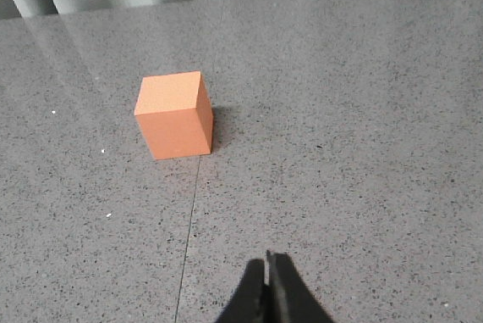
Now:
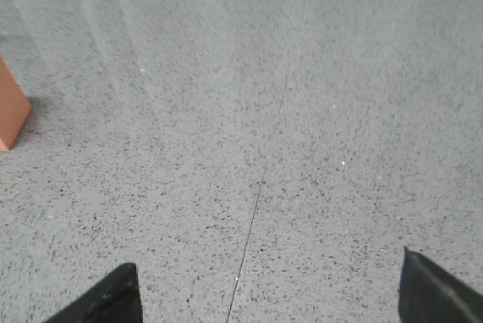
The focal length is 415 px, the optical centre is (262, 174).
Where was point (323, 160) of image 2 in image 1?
[246, 116]
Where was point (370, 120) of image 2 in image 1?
[279, 82]
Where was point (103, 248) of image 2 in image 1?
[91, 203]
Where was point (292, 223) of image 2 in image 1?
[227, 161]
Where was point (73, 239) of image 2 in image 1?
[66, 201]
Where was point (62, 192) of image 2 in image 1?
[51, 173]
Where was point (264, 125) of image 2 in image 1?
hidden
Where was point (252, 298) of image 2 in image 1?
[204, 212]
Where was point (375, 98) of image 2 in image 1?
[282, 66]
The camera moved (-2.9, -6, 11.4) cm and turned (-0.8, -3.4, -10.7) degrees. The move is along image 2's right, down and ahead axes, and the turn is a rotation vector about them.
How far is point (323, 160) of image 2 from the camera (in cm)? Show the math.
In image 1: (246, 116)
Lens distortion: small
Without the rotation = (246, 116) rotated by (0.8, 3.4, 10.7) degrees = (282, 110)
Shift in y = 110 - 160 = -50 px
Pixels from centre = 110 - 174 = -64 px
Depth = (focal length · move down - pixels from centre · move ahead) / shift = (415 · (-6) - (-64) · 11.4) / (-50) = (-2490 - (-729.6)) / (-50) = -1760.4 / (-50) = 35.2 cm
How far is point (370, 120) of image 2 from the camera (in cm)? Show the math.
In image 1: (279, 82)
Lens distortion: small
Without the rotation = (279, 82) rotated by (0.8, 3.4, 10.7) degrees = (321, 83)
Shift in x = 321 - 370 = -49 px
Pixels from centre = 321 - 262 = 59 px
Depth = (focal length · move right - pixels from centre · move ahead) / shift = (415 · (-2.9) - 59 · 11.4) / (-49) = (-1203.5 - 672.6) / (-49) = -1876.1 / (-49) = 38.3 cm
